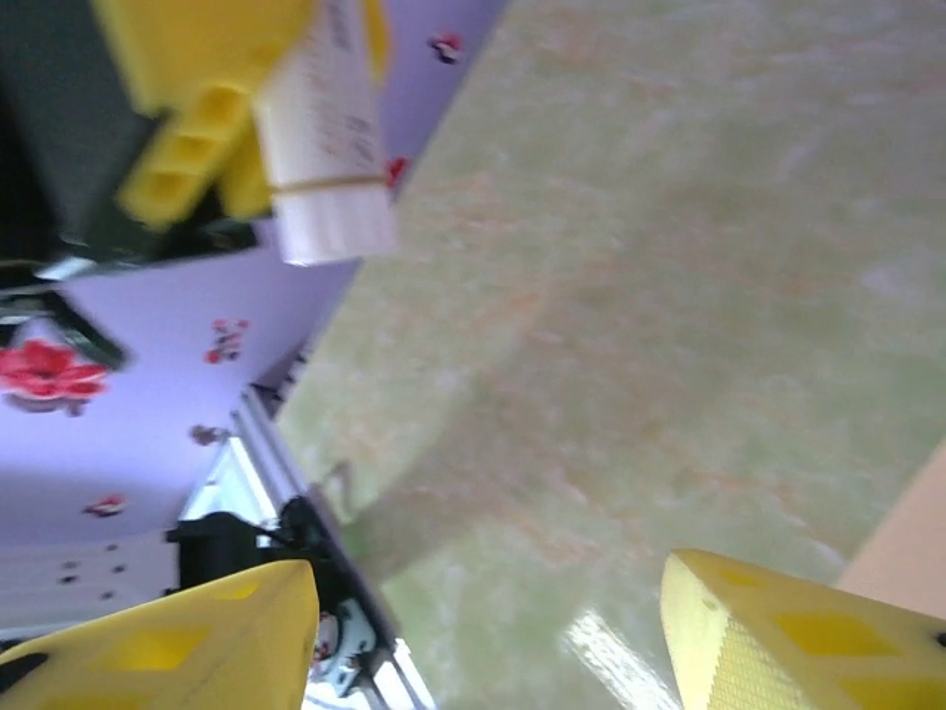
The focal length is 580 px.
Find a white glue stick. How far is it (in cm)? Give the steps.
Position in the image: (317, 107)
Edges: (305, 37), (338, 259)
Size in pixels = √((338 − 305)² + (259 − 37)²) = 224 px
Actual size ≈ 4.3 cm
Depth = focal length × actual size ÷ size in pixels = 580 × 4.3 ÷ 224 = 11.1 cm
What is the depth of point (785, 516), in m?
0.308
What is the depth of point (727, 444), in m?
0.339
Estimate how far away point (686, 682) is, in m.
0.085
